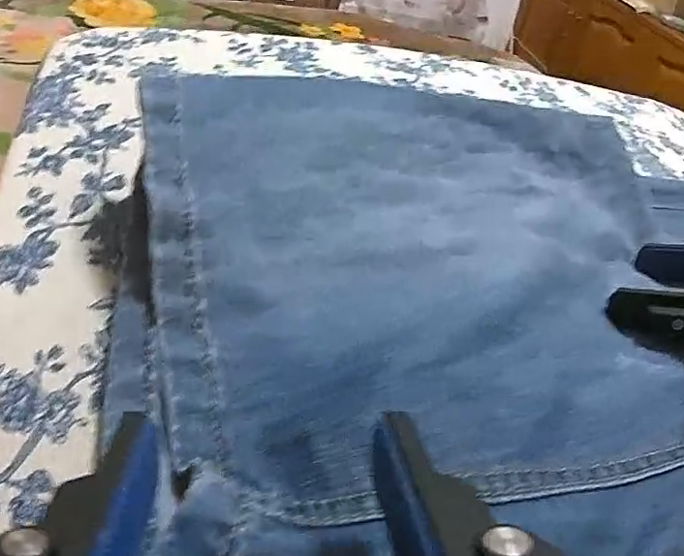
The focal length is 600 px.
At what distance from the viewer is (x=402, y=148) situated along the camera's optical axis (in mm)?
249

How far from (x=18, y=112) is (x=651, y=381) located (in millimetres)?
776

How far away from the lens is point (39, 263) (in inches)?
8.20

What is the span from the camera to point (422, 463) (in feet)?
0.327

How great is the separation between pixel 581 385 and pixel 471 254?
6.6 cm

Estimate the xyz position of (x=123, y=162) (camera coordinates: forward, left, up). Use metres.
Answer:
(0.273, 0.105, 0.057)

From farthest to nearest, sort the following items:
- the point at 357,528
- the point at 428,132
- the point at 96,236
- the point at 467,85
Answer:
the point at 467,85
the point at 428,132
the point at 96,236
the point at 357,528

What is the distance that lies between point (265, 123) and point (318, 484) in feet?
0.463

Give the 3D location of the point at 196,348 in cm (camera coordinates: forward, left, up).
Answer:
(17.8, 4.4, -2.2)

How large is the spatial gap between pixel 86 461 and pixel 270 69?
305mm

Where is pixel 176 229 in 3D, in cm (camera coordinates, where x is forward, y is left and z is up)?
(19.2, 5.5, 1.6)

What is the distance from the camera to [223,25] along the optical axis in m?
1.219

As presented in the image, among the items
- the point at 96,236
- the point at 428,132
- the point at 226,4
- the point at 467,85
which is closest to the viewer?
the point at 96,236

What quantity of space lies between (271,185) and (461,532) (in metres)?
0.159

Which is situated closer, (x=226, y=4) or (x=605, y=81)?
(x=226, y=4)

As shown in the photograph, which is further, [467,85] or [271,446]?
[467,85]

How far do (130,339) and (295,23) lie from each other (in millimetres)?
1306

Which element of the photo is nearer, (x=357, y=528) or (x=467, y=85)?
(x=357, y=528)

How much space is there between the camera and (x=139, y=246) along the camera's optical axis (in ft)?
0.688

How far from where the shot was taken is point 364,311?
199 mm

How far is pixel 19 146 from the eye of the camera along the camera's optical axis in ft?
0.863

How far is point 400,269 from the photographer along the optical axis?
0.706 feet

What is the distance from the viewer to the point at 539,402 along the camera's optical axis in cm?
18.6
